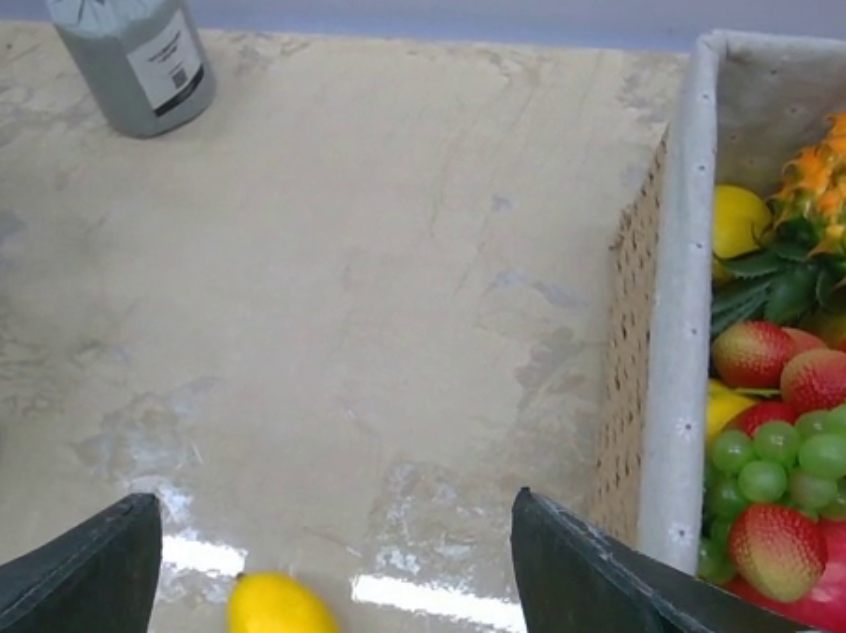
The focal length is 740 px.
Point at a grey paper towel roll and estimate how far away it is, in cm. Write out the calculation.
Location: (120, 10)
Edges: (77, 66), (187, 11)
Span in the image = sqrt((187 - 77)^2 + (66 - 11)^2) = 123 px
Actual span: about 10.0 cm
Depth = focal length * actual span / span in the image = 740 * 10.0 / 123 = 60.2 cm
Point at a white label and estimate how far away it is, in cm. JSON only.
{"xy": [165, 62], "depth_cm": 59.3}
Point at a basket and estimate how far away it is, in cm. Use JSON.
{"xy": [759, 98], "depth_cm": 41.4}
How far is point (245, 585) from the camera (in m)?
0.443
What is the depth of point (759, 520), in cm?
30.0
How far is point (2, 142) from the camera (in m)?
0.674
